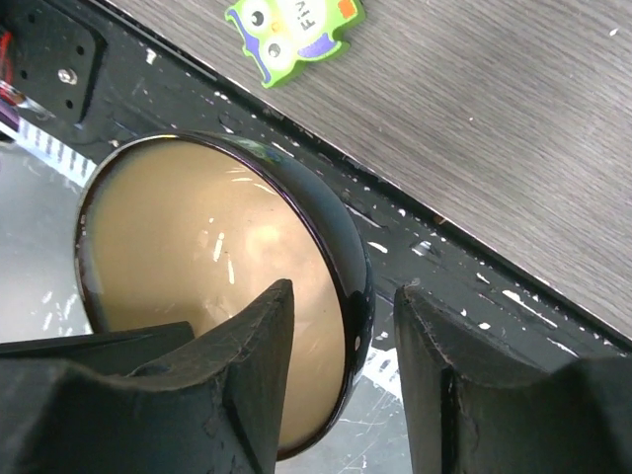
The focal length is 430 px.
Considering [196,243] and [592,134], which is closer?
[196,243]

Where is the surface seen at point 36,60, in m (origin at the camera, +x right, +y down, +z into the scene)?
(-0.197, -0.125, 0.319)

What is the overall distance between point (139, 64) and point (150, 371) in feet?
0.909

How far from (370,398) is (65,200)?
0.960ft

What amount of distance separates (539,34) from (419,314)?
185mm

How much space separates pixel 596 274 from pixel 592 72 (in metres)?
0.114

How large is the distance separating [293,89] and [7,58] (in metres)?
0.219

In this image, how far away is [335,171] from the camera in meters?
0.276

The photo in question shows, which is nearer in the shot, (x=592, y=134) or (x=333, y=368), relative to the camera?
(x=333, y=368)

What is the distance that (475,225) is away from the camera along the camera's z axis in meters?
0.255

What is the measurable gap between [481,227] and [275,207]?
14.6 centimetres

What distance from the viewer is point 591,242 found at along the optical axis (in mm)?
235

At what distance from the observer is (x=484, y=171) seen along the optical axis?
24.4cm

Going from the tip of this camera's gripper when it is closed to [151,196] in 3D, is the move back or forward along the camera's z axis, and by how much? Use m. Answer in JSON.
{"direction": "forward", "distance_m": 0.020}

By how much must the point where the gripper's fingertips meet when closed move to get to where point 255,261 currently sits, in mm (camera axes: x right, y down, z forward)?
(-35, -10, 33)

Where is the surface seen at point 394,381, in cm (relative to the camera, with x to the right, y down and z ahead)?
(5.9, 10.8, 31.4)

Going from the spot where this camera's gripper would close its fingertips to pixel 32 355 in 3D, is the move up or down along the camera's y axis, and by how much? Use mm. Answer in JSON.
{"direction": "down", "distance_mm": 22}

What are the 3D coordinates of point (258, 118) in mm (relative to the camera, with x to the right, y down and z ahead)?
(-37, -77, 282)

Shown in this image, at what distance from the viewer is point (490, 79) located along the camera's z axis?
22.6 cm

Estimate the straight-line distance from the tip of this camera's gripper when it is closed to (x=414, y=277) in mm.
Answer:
144

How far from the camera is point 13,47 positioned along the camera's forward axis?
1.055 feet

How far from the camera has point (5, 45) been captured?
1.053 feet

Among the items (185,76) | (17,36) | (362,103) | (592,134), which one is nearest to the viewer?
(592,134)

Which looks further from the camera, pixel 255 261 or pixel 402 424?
pixel 402 424

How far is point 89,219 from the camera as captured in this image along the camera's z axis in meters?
0.169

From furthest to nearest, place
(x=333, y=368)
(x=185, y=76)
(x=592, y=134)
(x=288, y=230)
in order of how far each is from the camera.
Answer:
(x=185, y=76) > (x=592, y=134) > (x=288, y=230) > (x=333, y=368)

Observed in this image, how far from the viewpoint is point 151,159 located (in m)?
0.157
